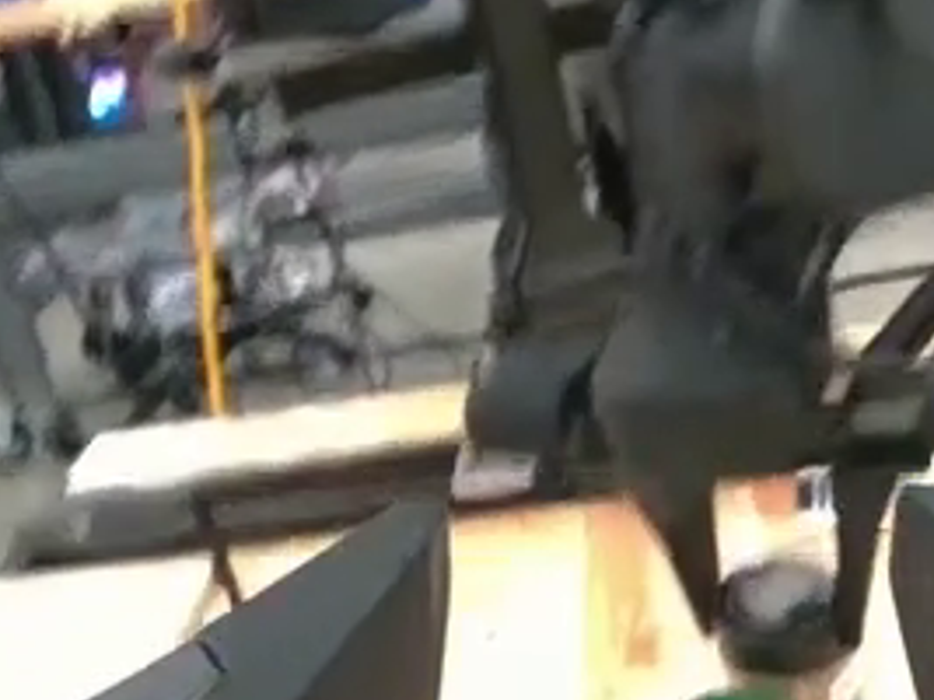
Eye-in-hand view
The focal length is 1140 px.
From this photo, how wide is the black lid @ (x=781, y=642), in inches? 1.4 in.
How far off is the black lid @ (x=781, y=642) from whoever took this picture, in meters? 0.365 m.
